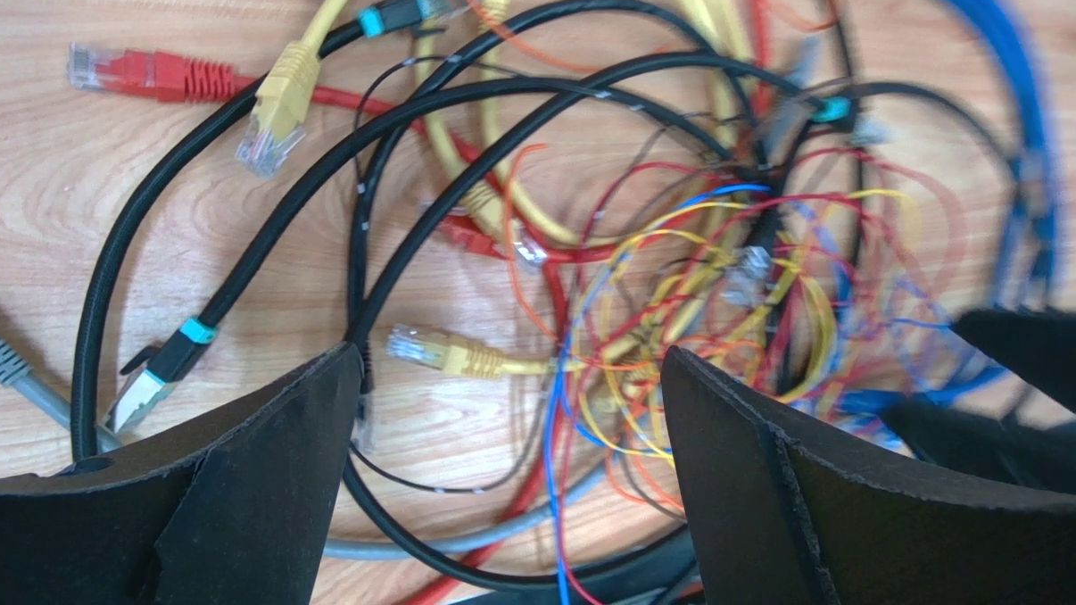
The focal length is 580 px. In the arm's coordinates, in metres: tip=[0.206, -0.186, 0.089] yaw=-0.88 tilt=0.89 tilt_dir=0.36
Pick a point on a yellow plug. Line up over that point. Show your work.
Yellow plug: at (451, 352)
Spot straight below the gripper: (436, 330)
Gap right in the picture ≈ 0.004 m
Gap up in the picture ≈ -0.007 m
Picture right, in the arm's axes = (cos(yaw), sin(yaw)) = (cos(-0.88), sin(-0.88)) = (0.637, -0.771)
Picture up, in the arm's axes = (-sin(yaw), cos(yaw)) = (0.771, 0.637)
Move = gap right × picture right + gap up × picture up = 0.004 × (0.637, -0.771) + (-0.007) × (0.771, 0.637) = (-0.003, -0.008) m
Goal = tip + move = (0.206, -0.186) + (-0.003, -0.008) = (0.203, -0.194) m
Length of the move = √((-0.003)² + (-0.008)²) = 0.009 m
Already lined up (within 0.02 m)? 0.009 < 0.02, so yes
